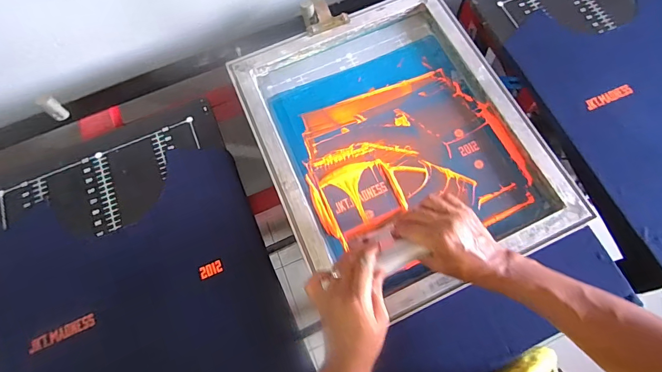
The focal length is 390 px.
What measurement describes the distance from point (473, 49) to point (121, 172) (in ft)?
2.08

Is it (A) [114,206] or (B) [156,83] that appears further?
(B) [156,83]

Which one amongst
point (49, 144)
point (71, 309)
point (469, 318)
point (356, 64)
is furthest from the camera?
point (49, 144)

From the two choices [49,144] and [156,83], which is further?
[49,144]

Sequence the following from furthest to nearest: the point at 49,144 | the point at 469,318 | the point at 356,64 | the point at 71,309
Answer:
the point at 49,144 > the point at 356,64 > the point at 71,309 > the point at 469,318

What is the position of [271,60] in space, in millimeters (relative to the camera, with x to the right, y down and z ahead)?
(-104, -228, 700)

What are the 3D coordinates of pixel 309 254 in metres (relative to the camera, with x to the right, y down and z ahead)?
(-0.029, 0.099, 0.575)

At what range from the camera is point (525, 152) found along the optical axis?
588 mm

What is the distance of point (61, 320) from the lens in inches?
23.95

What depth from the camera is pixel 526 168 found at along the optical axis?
590 mm

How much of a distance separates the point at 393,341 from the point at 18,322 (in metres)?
0.53

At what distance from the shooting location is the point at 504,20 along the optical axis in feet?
2.30

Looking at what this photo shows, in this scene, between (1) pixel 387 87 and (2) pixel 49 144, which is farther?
(2) pixel 49 144

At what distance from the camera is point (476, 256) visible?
442 millimetres

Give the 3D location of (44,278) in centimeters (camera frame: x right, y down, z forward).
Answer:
(-41.9, 13.5, 61.9)

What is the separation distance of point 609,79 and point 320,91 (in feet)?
1.91

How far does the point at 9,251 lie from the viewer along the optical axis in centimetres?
64.6

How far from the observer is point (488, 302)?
52.8 centimetres

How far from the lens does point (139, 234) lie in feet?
2.13

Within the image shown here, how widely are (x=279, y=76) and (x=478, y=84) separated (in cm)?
35.5

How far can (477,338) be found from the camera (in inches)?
20.78

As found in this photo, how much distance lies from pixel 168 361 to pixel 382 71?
1.954 feet

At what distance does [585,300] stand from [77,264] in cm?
69.7
